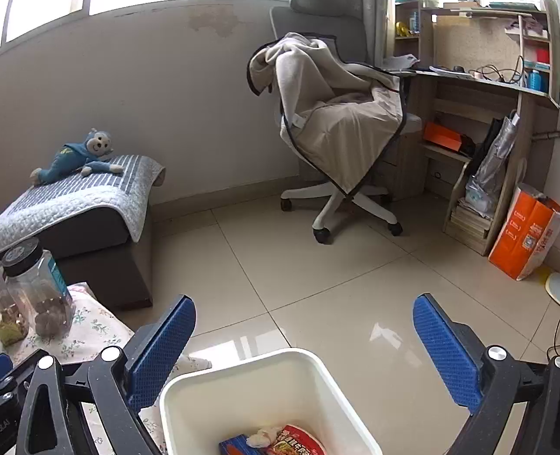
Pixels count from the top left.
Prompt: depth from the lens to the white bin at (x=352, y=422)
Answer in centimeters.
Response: 24.0 centimeters

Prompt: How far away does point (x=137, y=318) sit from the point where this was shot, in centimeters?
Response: 71.3 centimeters

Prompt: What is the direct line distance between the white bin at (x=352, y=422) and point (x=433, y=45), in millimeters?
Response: 1775 millimeters

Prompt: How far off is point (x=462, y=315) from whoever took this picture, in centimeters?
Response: 65.8 centimeters

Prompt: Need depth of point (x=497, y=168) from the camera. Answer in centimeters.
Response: 71.6 centimeters

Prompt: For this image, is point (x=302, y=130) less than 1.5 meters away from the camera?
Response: yes

